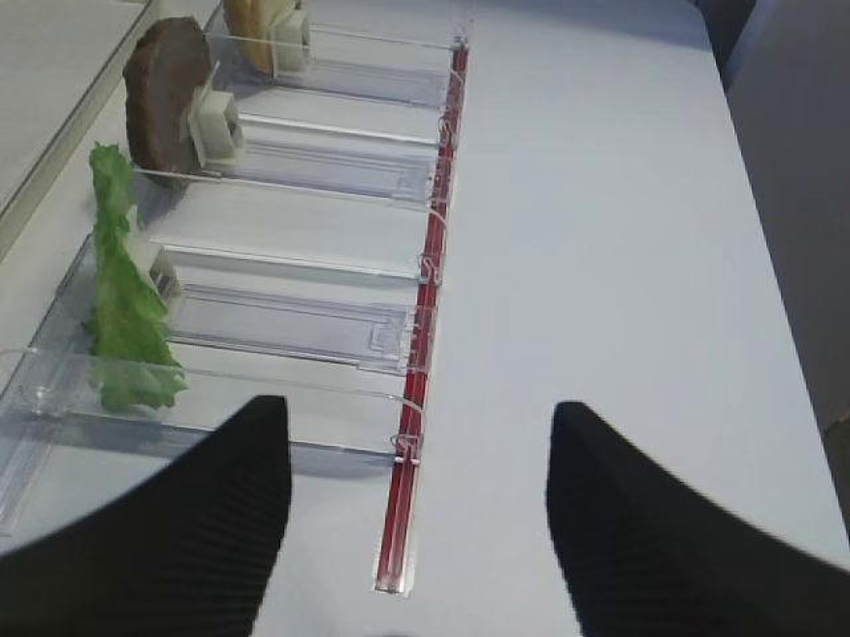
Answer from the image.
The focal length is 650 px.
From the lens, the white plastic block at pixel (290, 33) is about 42.5 cm away.
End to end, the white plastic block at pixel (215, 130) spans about 4.5 cm.
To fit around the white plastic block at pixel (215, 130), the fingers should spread 2.9 cm.
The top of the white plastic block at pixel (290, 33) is 4.7 cm above the tabletop.
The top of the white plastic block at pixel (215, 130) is 4.6 cm above the tabletop.
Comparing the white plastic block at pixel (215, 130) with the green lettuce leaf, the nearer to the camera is the green lettuce leaf.
